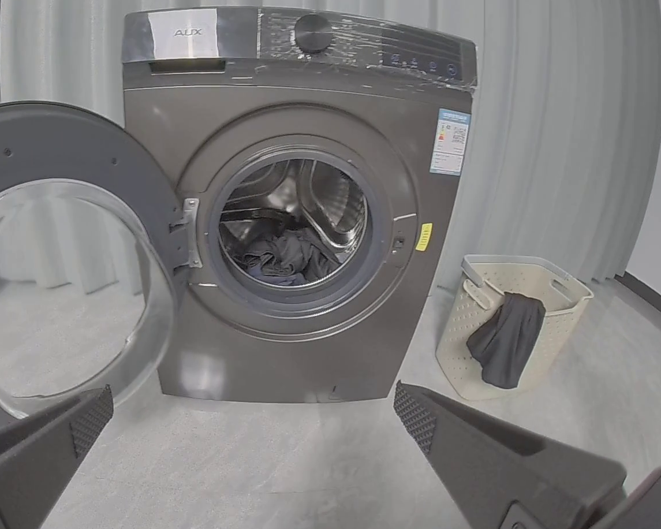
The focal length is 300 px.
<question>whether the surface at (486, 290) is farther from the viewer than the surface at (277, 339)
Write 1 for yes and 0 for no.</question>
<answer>1</answer>
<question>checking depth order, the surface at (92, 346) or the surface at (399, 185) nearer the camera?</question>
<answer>The closer one is the surface at (399, 185).</answer>
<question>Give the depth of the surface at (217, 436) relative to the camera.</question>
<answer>Close to 0.619 meters.</answer>
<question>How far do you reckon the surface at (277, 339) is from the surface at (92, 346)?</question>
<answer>That's roughly 0.607 meters.</answer>
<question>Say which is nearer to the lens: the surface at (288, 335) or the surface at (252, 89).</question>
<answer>I'd say the surface at (252, 89).</answer>
